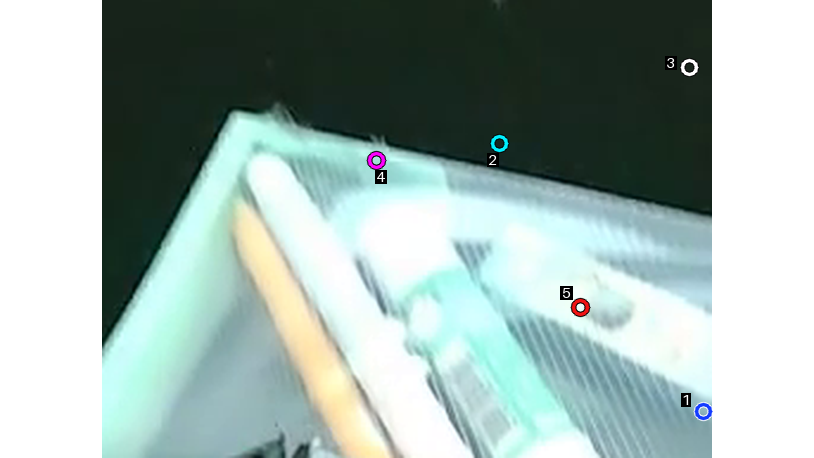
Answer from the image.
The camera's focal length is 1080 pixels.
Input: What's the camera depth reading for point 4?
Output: 10.7 inches.
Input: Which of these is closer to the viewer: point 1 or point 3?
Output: Point 1.
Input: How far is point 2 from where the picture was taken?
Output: 10.6 inches.
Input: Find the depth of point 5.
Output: 9.6 inches.
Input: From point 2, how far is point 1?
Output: 3.2 inches.
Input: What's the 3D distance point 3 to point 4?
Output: 3.1 inches.
